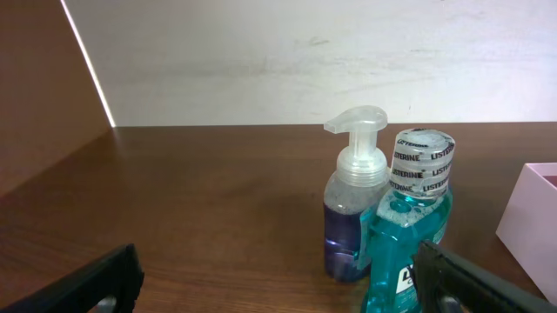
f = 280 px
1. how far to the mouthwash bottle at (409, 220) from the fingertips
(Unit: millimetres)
Approx. 101 millimetres
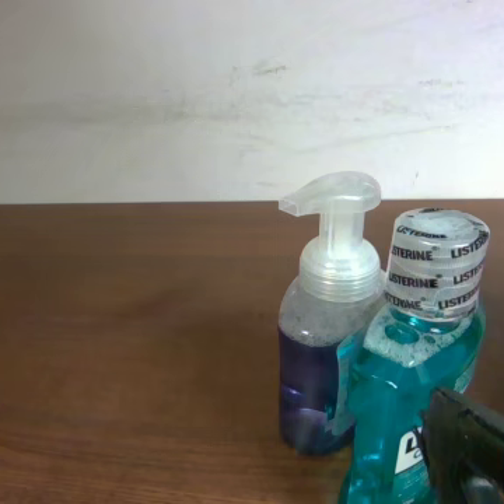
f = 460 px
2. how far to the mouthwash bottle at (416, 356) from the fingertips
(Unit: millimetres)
Approx. 101 millimetres
